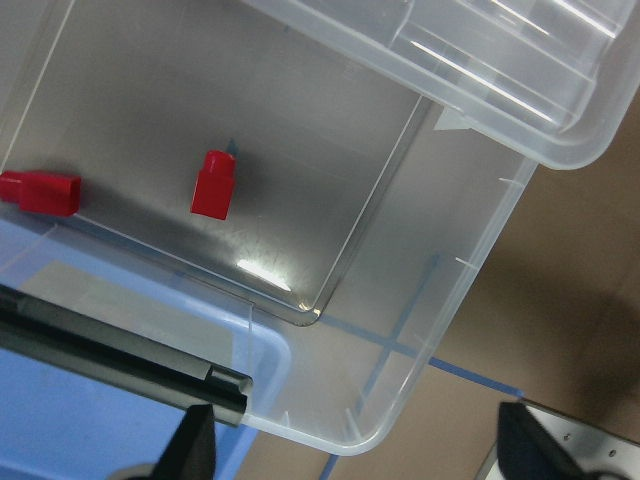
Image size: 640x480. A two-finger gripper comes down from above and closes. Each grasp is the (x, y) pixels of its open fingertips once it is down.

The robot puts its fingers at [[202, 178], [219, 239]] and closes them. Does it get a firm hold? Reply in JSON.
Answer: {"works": false, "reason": "finger_hits_object"}

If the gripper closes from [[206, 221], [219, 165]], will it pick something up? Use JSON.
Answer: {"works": false, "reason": "finger_hits_object"}

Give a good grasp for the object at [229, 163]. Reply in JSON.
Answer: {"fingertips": [[186, 174], [244, 189]]}

